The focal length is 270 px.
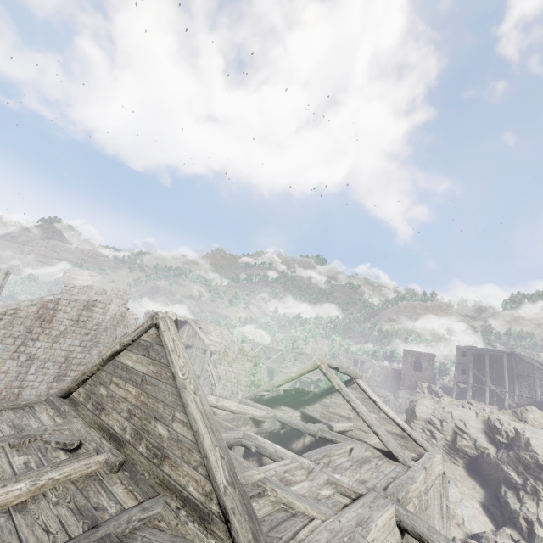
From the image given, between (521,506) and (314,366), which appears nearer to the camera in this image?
(314,366)

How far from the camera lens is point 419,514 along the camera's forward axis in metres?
8.95

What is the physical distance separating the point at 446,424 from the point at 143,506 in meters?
24.4

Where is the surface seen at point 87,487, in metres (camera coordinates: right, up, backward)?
(-3.40, -4.00, -5.03)

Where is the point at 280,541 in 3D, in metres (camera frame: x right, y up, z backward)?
(0.15, -4.58, -4.60)

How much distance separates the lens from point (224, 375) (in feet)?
59.3

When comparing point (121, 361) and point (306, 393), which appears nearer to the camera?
point (121, 361)

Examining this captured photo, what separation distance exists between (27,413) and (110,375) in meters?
2.69

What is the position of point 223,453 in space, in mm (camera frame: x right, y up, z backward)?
(-812, -3082, -4598)

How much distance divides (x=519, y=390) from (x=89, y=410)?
173ft

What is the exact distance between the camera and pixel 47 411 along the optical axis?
782 cm

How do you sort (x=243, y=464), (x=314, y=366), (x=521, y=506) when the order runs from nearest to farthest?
(x=243, y=464) → (x=314, y=366) → (x=521, y=506)

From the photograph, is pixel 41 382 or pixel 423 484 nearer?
pixel 423 484

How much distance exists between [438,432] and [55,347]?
1209 inches

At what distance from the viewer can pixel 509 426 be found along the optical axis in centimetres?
1870

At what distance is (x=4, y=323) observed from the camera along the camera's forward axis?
18703 millimetres

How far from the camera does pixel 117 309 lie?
2455cm

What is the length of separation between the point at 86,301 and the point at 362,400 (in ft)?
74.1

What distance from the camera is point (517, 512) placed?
1502cm

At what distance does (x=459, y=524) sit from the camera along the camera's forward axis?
15.2m

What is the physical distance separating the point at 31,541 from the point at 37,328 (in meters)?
21.5

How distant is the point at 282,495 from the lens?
6004mm

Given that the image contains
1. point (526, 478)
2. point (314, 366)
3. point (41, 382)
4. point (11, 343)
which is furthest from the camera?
point (41, 382)
